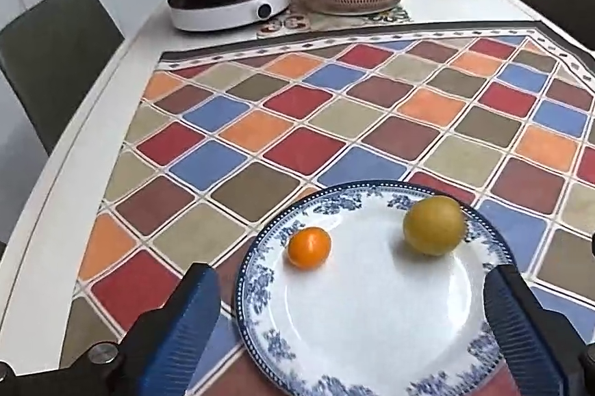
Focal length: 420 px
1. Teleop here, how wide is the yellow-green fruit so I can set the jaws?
5.1 centimeters
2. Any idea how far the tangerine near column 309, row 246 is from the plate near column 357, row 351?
8.9 centimeters
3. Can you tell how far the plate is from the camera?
27.2 centimeters
